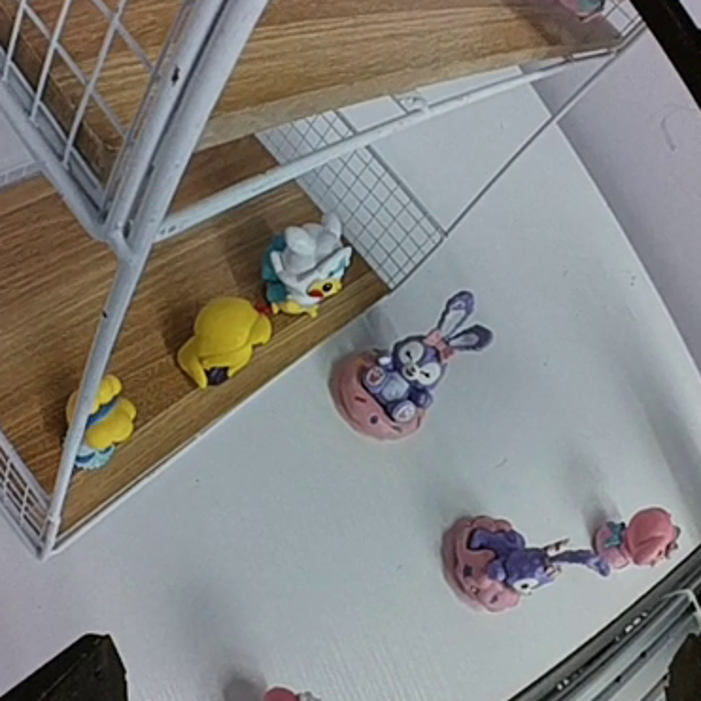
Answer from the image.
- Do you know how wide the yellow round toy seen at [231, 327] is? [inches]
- 1.3in.
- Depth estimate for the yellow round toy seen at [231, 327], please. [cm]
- 31.1cm.
